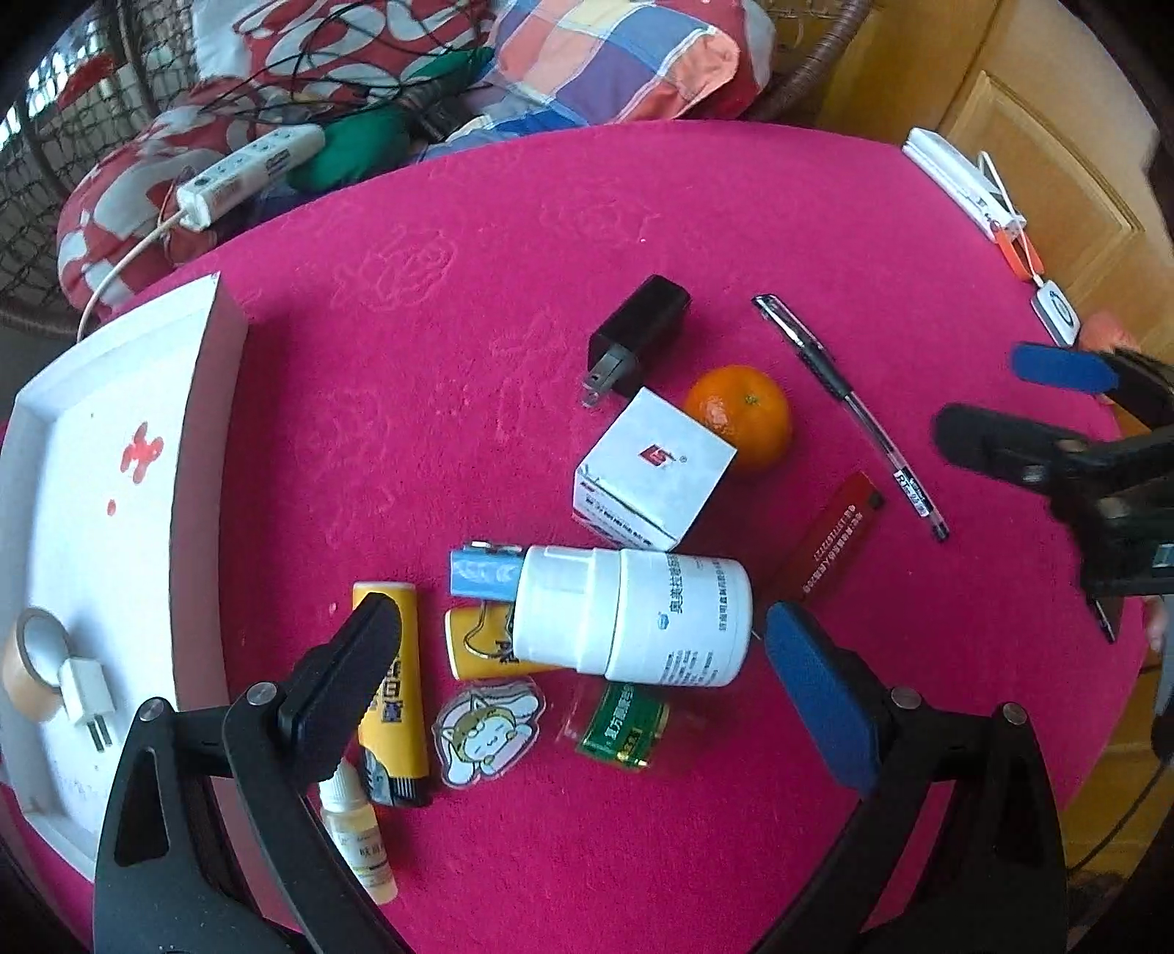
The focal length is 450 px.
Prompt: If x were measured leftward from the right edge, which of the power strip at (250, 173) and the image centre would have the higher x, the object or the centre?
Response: The object

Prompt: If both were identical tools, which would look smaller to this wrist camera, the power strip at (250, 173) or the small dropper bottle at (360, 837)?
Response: The power strip

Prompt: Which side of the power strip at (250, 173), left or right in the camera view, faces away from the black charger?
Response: Left

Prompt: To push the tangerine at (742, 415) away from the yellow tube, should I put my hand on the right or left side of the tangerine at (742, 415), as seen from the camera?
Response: Left

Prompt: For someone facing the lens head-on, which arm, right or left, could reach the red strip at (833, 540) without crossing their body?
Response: Left

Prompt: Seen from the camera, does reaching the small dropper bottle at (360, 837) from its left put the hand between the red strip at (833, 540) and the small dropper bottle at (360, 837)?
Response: No

